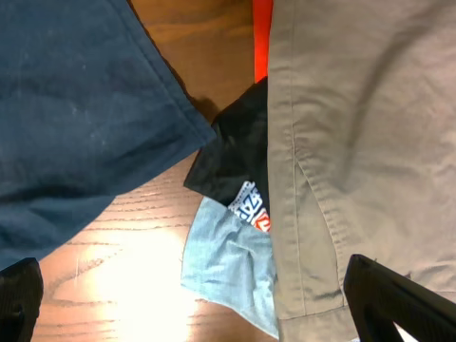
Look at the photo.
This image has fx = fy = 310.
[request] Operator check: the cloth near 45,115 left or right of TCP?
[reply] Left
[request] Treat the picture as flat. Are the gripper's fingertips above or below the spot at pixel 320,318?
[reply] Above
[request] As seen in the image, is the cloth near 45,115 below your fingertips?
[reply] No
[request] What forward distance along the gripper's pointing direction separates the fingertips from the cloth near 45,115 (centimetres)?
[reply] Roughly 20.2 centimetres
